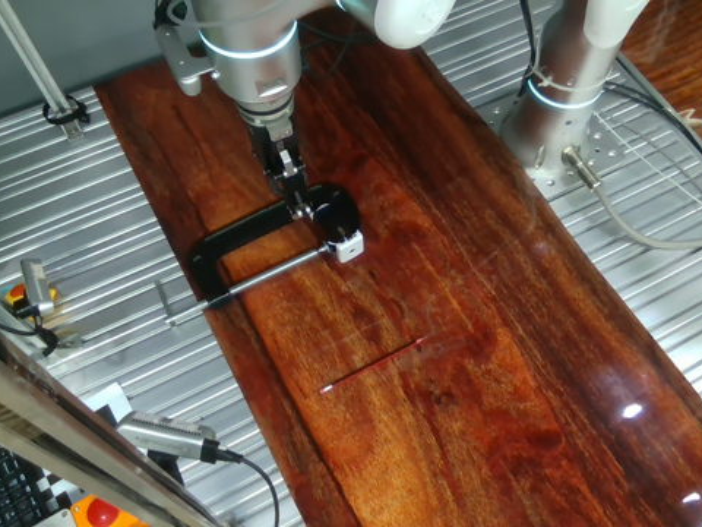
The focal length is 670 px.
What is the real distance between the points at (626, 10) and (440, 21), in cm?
38.1
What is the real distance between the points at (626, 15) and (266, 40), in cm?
52.5
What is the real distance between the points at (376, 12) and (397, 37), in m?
0.03
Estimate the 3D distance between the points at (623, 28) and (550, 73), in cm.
12.5
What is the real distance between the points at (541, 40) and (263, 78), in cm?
50.1
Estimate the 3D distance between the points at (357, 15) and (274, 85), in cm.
13.1
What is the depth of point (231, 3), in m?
0.62
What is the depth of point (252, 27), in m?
0.65
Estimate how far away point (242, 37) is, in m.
0.66
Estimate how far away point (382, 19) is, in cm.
62.2
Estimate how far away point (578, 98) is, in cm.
106.0
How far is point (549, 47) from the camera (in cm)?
100.8
